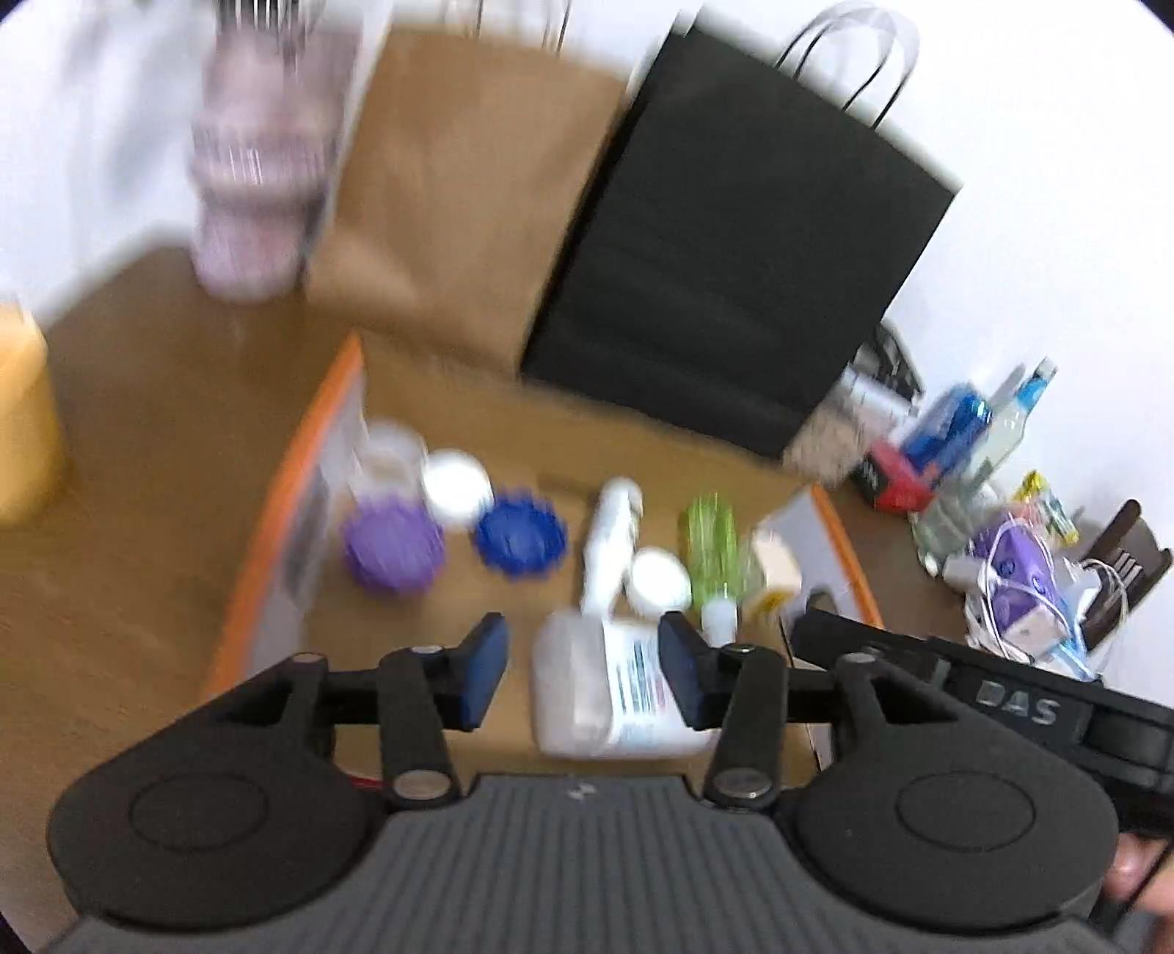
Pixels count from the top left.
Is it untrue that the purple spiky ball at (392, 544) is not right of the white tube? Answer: no
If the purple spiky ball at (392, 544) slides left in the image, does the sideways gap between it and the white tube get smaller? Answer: no
